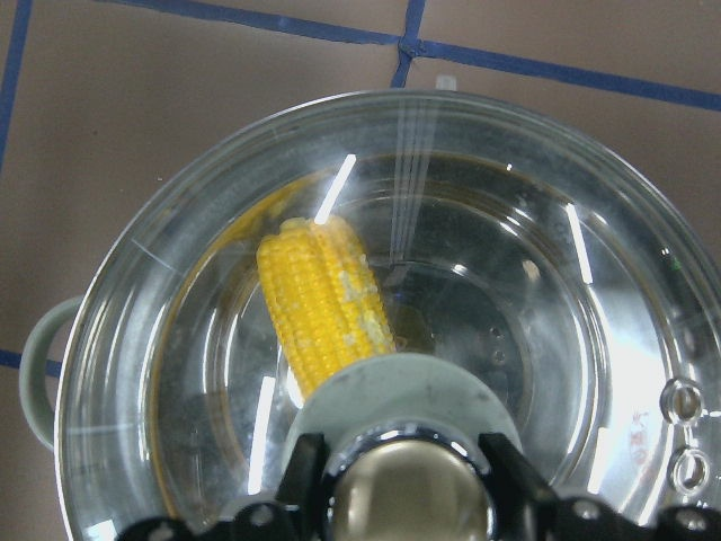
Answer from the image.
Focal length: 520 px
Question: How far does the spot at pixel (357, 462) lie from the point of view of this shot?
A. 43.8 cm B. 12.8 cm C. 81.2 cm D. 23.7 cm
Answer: B

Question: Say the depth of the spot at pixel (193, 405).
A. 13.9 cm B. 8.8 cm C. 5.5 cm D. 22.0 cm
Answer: D

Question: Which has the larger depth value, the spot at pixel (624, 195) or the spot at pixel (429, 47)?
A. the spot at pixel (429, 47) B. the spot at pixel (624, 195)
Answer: A

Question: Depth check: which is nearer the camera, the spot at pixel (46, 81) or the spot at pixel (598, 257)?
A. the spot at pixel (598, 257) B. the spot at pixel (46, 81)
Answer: A

